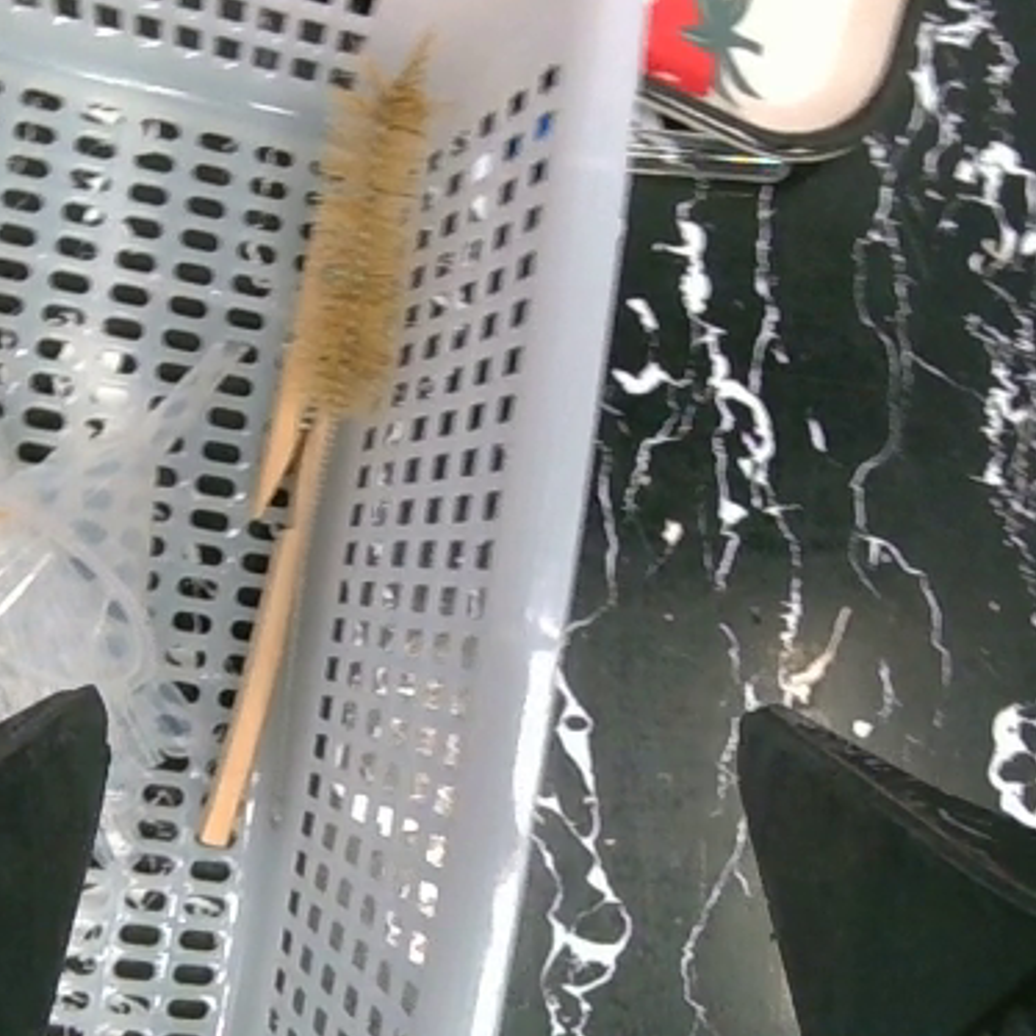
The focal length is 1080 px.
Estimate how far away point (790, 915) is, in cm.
12.8
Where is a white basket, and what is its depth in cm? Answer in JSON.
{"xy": [101, 81], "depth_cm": 29.2}
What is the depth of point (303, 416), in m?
0.291
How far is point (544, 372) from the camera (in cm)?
21.9
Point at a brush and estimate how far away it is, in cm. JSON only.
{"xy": [361, 247], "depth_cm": 27.4}
